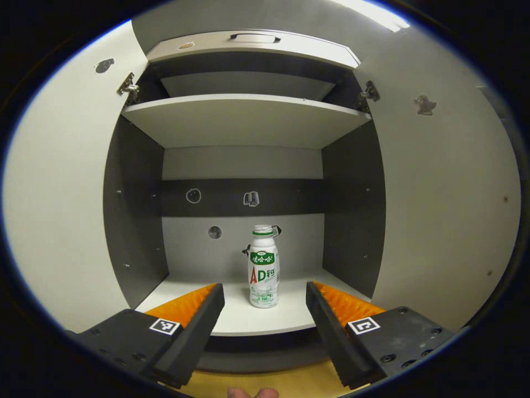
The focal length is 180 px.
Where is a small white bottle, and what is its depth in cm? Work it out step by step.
Pixel: (264, 268)
Opposite edges: (247, 266), (279, 266)
Size in the image = 279 - 247 = 32 px
True size ~ 6.2 cm
Distance = focal length * true size / size in the image = 180 * 6.2 / 32 = 34.9 cm
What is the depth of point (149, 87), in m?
0.263
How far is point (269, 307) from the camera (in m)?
0.327
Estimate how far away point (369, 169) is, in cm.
33.1
